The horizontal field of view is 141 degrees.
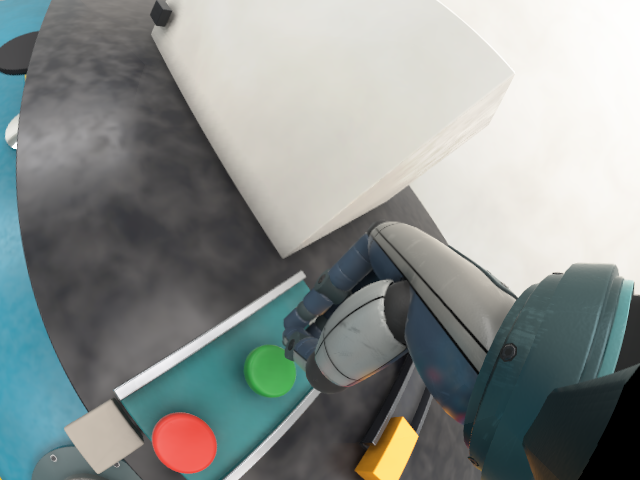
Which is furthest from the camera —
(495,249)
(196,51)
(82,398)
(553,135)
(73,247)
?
(495,249)

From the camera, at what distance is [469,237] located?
127.6 cm

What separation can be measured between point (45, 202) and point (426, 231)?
834 mm

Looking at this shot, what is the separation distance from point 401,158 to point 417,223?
552mm

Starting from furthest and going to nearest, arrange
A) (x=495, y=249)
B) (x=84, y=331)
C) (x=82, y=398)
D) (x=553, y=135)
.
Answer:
(x=495, y=249)
(x=553, y=135)
(x=84, y=331)
(x=82, y=398)

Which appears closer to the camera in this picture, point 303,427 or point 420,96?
point 420,96

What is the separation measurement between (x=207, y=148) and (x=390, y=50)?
0.900ft

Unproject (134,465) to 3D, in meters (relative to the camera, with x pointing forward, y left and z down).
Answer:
(0.110, 0.146, 0.178)

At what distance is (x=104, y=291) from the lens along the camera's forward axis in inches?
6.66

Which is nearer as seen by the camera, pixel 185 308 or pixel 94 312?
pixel 94 312

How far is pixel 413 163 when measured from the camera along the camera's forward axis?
0.861 feet

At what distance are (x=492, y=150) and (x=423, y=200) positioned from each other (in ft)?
1.591

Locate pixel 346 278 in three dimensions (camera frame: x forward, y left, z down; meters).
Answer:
(0.139, -0.014, 0.021)

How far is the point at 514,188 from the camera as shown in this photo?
1.057m

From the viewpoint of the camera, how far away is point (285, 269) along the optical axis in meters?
0.322

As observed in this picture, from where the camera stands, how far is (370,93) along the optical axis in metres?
0.202

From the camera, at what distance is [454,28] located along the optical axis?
0.141 m

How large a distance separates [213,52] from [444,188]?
4.248 feet

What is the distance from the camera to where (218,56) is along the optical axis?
282mm

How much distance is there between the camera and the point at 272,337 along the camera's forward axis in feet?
0.743

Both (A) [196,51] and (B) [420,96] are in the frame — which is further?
(A) [196,51]

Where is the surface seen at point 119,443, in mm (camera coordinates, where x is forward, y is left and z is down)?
(99, 138, 140)

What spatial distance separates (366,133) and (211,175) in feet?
0.690
